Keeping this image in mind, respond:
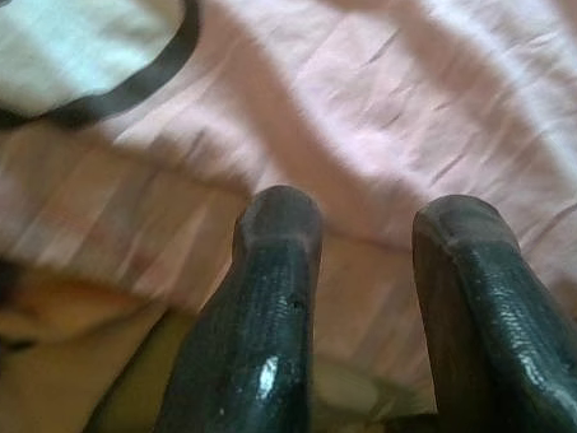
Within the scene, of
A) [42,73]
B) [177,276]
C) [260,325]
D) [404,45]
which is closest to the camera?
[260,325]

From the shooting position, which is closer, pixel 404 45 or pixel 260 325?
pixel 260 325

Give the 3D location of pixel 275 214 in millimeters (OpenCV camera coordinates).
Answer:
(-2, 0, 91)

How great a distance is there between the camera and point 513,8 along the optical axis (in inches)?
9.15

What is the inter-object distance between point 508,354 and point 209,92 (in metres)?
0.170

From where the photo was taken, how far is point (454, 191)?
0.204 metres

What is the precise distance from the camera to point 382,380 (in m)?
0.220

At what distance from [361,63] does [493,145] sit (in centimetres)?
7.1

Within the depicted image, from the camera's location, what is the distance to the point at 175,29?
20.9 centimetres

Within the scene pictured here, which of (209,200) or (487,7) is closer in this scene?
(209,200)

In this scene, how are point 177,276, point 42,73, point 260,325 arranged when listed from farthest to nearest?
point 177,276 → point 42,73 → point 260,325

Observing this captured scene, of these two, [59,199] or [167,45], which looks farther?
[167,45]

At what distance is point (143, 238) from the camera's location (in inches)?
7.80

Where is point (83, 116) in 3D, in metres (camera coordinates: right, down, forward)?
(-0.071, -0.035, 0.183)

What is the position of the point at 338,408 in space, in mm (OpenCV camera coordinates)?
(23, 88, 239)

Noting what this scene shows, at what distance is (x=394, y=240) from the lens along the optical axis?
197 mm

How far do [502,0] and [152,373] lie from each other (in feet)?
0.786

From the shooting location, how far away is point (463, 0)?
23.7 cm

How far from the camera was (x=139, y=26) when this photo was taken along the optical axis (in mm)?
205

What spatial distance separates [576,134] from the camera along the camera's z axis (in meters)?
0.206

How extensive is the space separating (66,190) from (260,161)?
0.070 metres

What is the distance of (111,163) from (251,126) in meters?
0.053

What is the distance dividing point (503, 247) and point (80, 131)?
0.511ft
